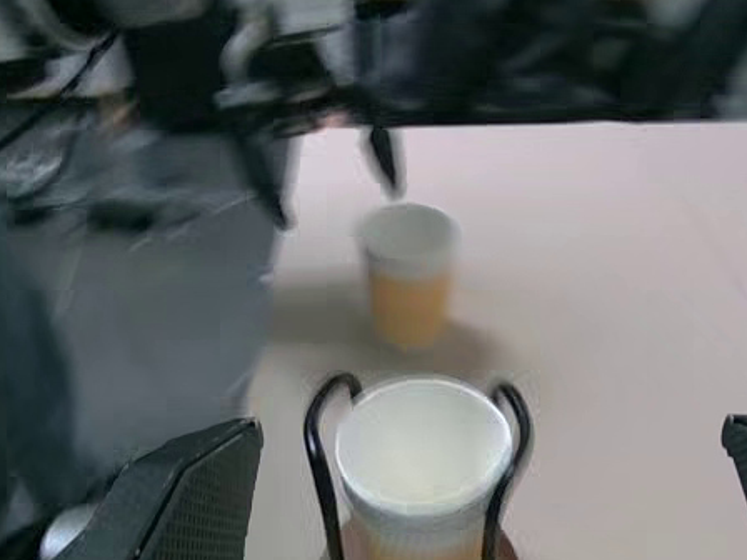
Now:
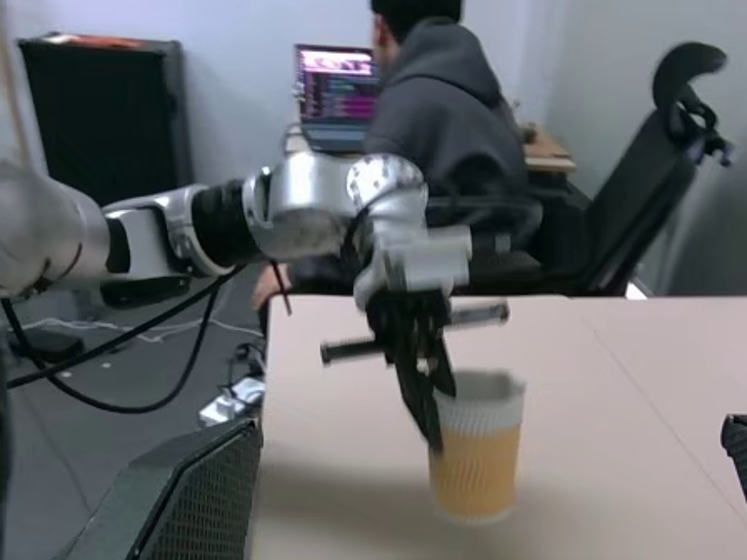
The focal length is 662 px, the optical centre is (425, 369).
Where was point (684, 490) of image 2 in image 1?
[725, 320]
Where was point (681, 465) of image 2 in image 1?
[726, 296]
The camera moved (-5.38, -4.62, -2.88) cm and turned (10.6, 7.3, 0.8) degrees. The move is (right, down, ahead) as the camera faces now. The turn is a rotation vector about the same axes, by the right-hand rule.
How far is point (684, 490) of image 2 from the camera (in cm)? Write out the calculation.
Match in image 1: (725, 320)
Lens distortion: small
Corrected for the turn = (725, 320) rotated by (-10.6, -7.3, -0.8) degrees = (629, 439)
Disparity in x = 629 - 684 = -55 px
Pixels from centre = 629 - 425 = 204 px
Depth = (focal length * move right - pixels from centre * move ahead) / disparity = (662 * (-5.38) - 204 * (-2.88)) / (-55) = (-3561.56 - (-587.52)) / (-55) = -2974.04 / (-55) = 54.1 cm
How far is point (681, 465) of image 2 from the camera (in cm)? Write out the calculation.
Match in image 1: (726, 296)
Lens distortion: small
Corrected for the turn = (726, 296) rotated by (-10.6, -7.3, -0.8) degrees = (628, 416)
Disparity in x = 628 - 681 = -53 px
Pixels from centre = 628 - 425 = 203 px
Depth = (focal length * move right - pixels from centre * move ahead) / disparity = (662 * (-5.38) - 203 * (-2.88)) / (-53) = (-3561.56 - (-584.64)) / (-53) = -2976.92 / (-53) = 56.2 cm
